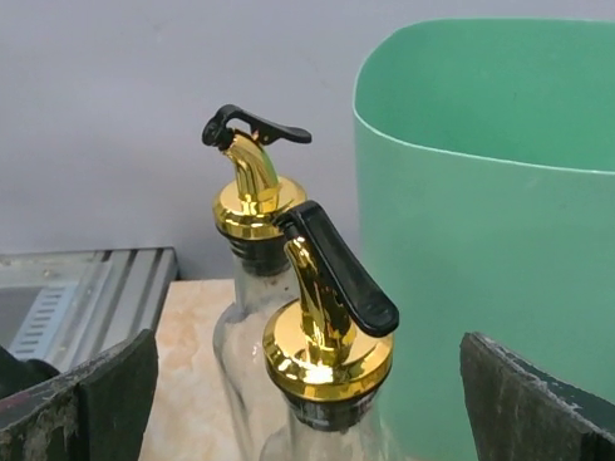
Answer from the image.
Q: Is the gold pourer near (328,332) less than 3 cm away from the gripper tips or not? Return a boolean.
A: True
